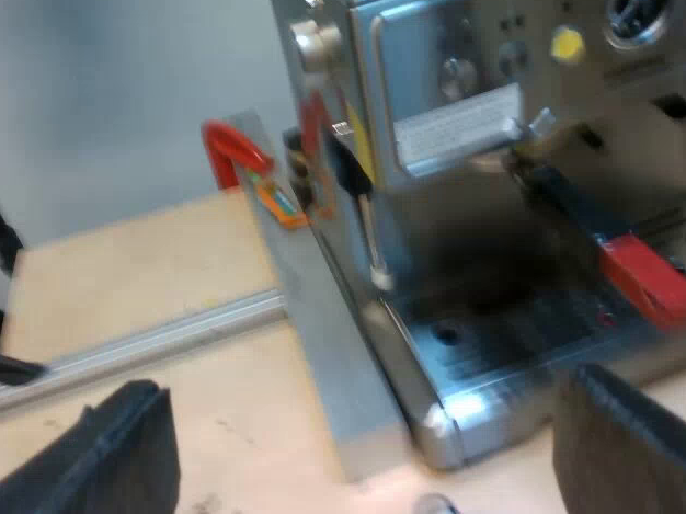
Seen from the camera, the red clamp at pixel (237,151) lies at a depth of 78 cm.
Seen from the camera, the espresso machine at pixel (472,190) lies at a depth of 52 cm.
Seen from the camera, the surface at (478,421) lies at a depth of 45 cm.
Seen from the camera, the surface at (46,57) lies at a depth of 124 cm.
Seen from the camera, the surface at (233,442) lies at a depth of 53 cm.
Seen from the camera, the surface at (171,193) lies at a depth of 142 cm.
